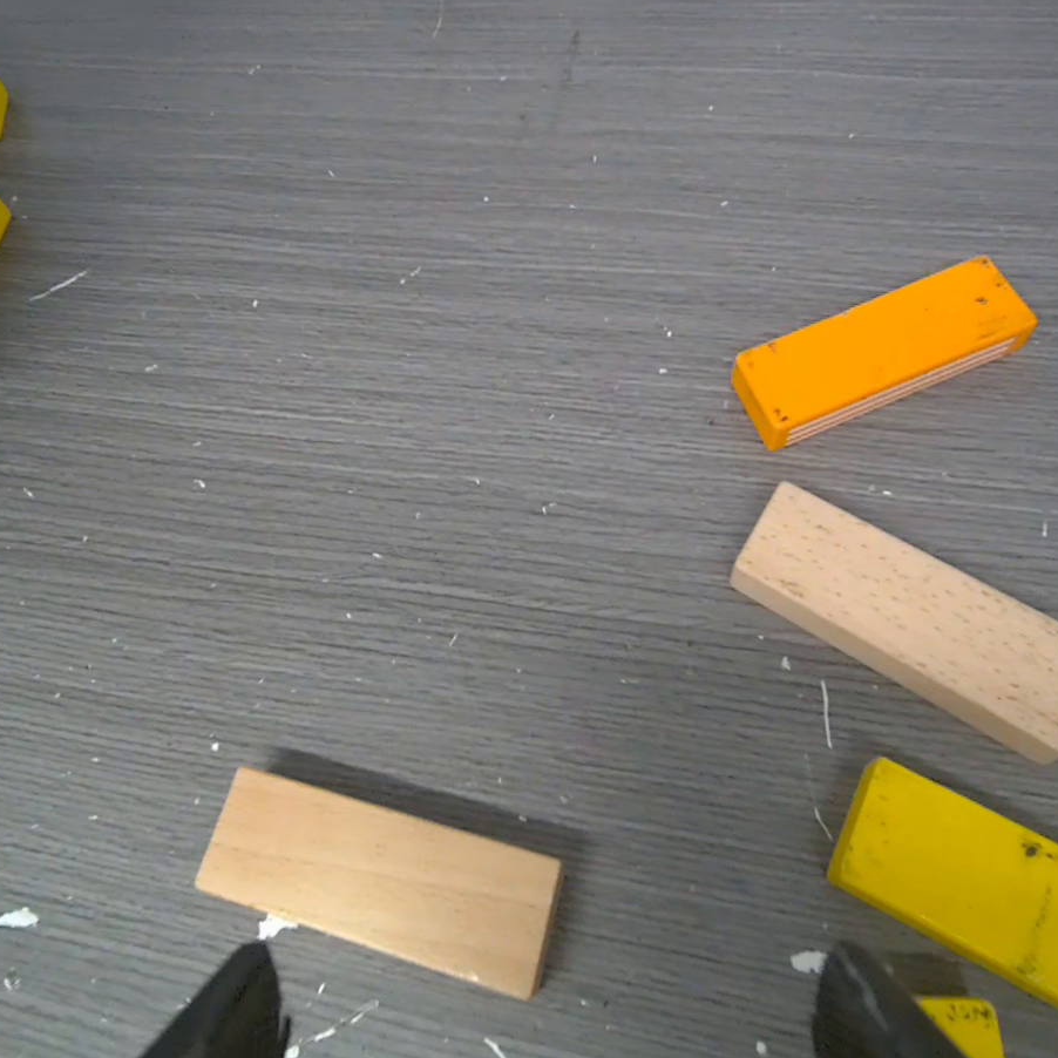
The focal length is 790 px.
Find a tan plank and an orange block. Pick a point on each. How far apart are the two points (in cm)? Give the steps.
Tan plank: at (381, 879), depth: about 19.2 cm
Orange block: at (951, 321), depth: about 23.9 cm
Offset in the image plane: about 21.3 cm
Depth offset = 23.9 - 19.2 = 4.7 cm
Distance = sqrt(offset in the image plane^2 + depth offset^2) = sqrt(21.3^2 + 4.7^2) = 21.8 cm
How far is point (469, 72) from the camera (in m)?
0.333
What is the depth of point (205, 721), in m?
0.229
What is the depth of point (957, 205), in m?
0.274
